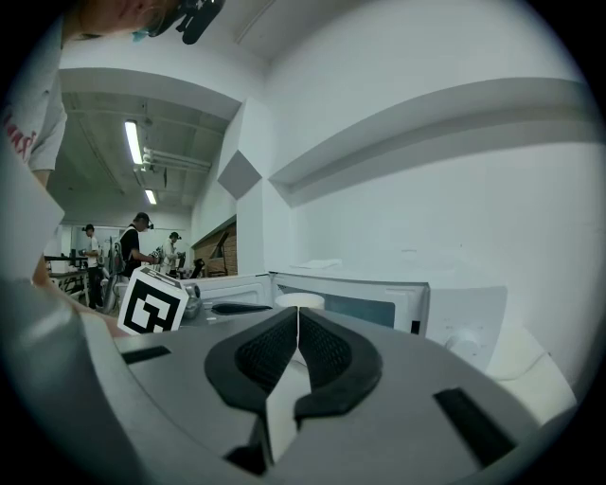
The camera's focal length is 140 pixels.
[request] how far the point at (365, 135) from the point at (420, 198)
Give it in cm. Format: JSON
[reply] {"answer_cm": 32}
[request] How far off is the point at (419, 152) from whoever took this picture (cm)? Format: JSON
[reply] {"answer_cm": 39}
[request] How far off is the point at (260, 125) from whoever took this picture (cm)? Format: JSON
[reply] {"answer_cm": 77}
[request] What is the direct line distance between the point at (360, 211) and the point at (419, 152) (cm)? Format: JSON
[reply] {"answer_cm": 33}
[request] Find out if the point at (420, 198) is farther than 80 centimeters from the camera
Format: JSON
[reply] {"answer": false}
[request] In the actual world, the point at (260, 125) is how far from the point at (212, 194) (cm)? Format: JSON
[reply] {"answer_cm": 170}
